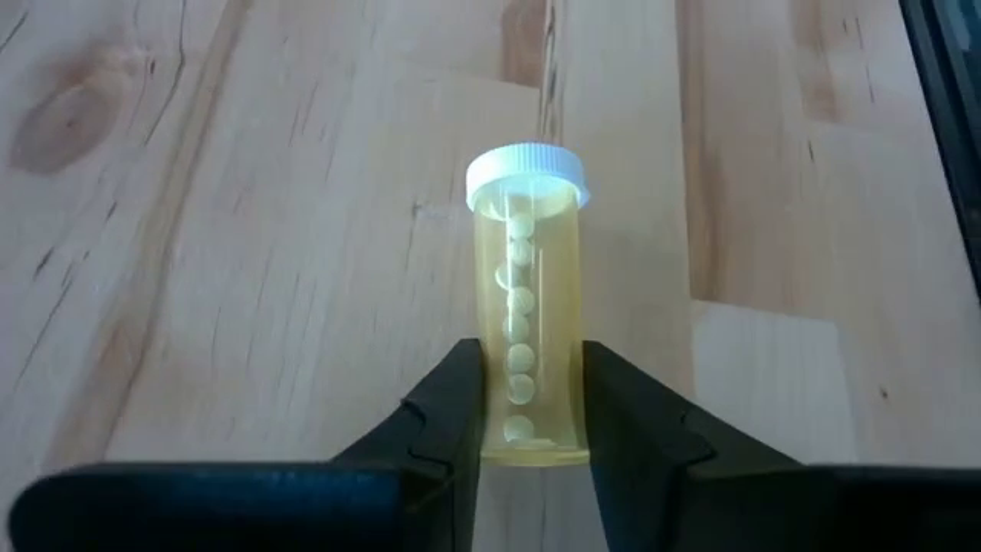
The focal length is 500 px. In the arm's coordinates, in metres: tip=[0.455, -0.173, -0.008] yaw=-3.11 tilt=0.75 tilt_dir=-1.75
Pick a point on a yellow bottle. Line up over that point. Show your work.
Yellow bottle: pixel (534, 331)
Going straight down, the gripper lands at: (539, 366)
Error right in the image ≈ -0.006 m
Error up in the image ≈ 0.003 m
Image right, in the arm's axes = (cos(yaw), sin(yaw)) = (cos(-3.11), sin(-3.11)) = (-1.000, -0.032)
Image up, in the arm's axes = (-sin(yaw), cos(yaw)) = (0.032, -1.000)
Move = error right × image right + error up × image up = -0.006 × (-1.000, -0.032) + 0.003 × (0.032, -1.000) = (0.006, -0.003) m
Goal = tip + move = (0.455, -0.173) + (0.006, -0.003) = (0.461, -0.176) m
Distance to move = √(0.006² + (-0.003)²) = 0.007 m
Lined up already (within 0.02 m)? 0.007 < 0.02, so yes
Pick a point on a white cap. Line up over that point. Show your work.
White cap: pixel (526, 175)
Going straight down, the gripper lands at: (539, 366)
Error right in the image ≈ -0.008 m
Error up in the image ≈ 0.032 m
Image right, in the arm's axes = (cos(yaw), sin(yaw)) = (cos(-3.11), sin(-3.11)) = (-1.000, -0.032)
Image up, in the arm's axes = (-sin(yaw), cos(yaw)) = (0.032, -1.000)
Move = error right × image right + error up × image up = -0.008 × (-1.000, -0.032) + 0.032 × (0.032, -1.000) = (0.009, -0.032) m
Goal = tip + move = (0.455, -0.173) + (0.009, -0.032) = (0.464, -0.205) m
Distance to move = √(0.009² + (-0.032)²) = 0.033 m
Lined up already (within 0.02 m)? 0.033 ≥ 0.02, so no
